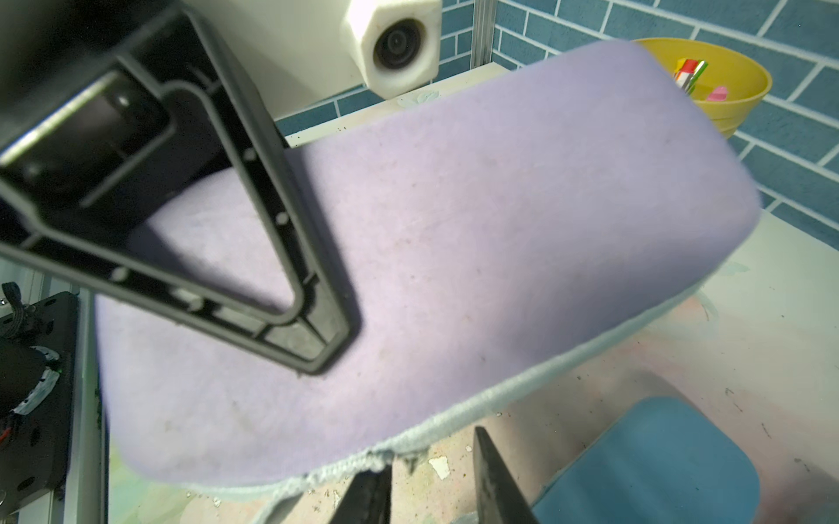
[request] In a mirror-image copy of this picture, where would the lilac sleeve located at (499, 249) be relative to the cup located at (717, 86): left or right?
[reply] right
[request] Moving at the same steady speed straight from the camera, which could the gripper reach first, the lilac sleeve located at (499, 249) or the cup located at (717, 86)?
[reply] the lilac sleeve
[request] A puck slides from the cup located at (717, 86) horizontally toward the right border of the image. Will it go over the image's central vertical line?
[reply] no
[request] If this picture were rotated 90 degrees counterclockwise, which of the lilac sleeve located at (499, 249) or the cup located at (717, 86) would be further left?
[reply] the cup
